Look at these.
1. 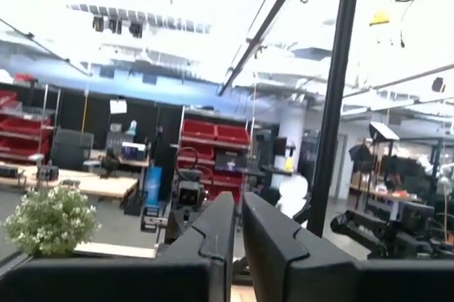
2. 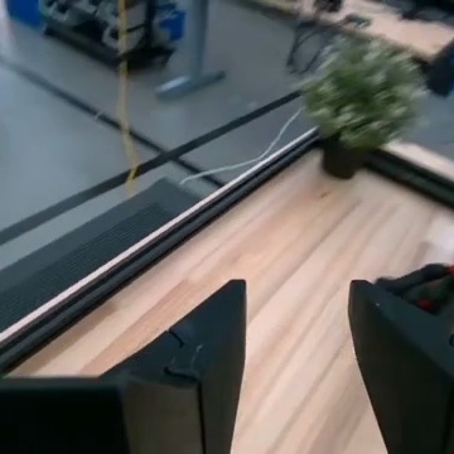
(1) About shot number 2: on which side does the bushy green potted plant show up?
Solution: Right.
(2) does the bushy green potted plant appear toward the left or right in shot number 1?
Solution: Left.
